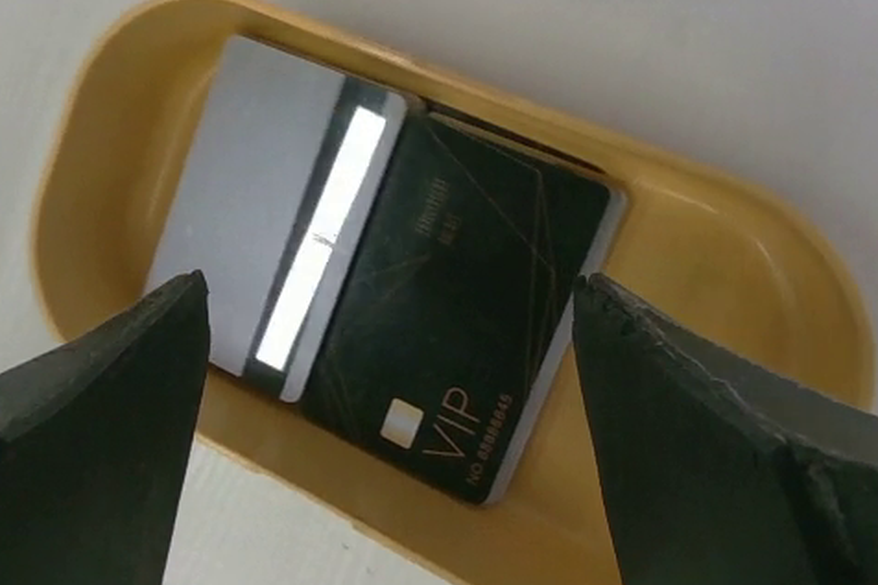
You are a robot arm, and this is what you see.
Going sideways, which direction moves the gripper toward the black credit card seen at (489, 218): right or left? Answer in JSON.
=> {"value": "right"}
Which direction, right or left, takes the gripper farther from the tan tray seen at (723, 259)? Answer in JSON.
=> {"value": "left"}
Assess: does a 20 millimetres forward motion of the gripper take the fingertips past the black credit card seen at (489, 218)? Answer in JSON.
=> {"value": false}
